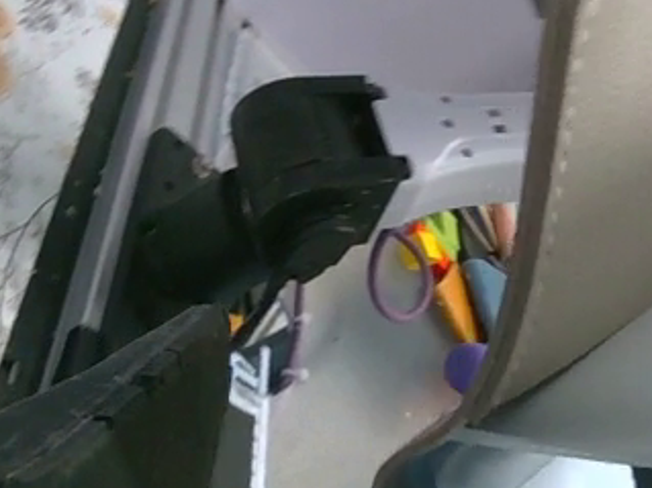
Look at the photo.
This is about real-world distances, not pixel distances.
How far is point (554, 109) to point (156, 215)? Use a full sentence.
Point (156, 215) lies at a distance from point (554, 109) of about 42.9 cm.

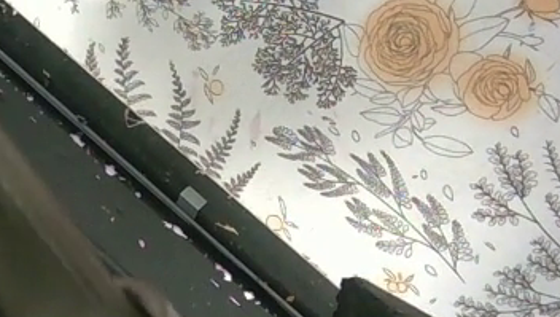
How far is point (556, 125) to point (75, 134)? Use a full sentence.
Point (75, 134) lies at a distance from point (556, 125) of about 23.3 cm.

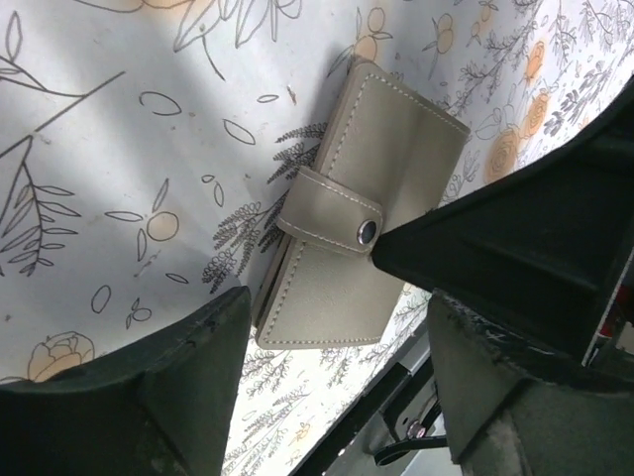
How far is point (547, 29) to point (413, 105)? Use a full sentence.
Point (413, 105) lies at a distance from point (547, 29) of about 14.0 cm.

